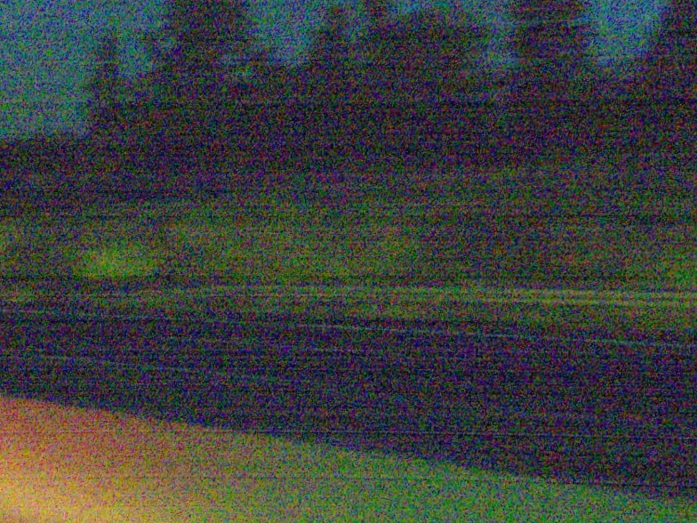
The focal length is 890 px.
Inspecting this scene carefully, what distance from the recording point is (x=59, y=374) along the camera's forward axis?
1202 cm

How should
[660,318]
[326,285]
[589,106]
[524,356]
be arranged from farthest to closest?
[589,106] → [326,285] → [660,318] → [524,356]

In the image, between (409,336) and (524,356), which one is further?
(409,336)

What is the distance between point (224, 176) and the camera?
5631 centimetres

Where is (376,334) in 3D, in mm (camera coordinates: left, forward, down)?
(-486, 17780, 1398)

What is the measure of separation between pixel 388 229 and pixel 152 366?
1866cm

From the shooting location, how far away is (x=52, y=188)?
191 feet

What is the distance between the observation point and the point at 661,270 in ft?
79.5

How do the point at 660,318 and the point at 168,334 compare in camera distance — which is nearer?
the point at 168,334

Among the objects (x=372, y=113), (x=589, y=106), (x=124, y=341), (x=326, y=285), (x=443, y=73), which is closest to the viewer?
(x=124, y=341)

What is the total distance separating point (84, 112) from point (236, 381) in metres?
70.0

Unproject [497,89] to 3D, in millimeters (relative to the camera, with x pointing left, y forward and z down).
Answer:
(-8036, 51456, -9321)

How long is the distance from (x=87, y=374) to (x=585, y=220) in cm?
1829

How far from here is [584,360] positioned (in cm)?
1397

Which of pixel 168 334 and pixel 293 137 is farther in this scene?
pixel 293 137

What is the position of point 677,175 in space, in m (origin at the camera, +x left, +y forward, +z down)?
(-9.45, 28.09, -2.47)

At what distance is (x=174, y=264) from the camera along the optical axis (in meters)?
33.7

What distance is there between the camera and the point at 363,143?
50281 mm

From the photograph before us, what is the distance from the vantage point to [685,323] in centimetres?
2059

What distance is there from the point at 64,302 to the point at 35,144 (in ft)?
160

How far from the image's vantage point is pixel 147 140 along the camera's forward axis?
5861 cm

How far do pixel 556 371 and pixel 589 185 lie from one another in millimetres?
17434

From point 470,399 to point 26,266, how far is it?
32.5 meters
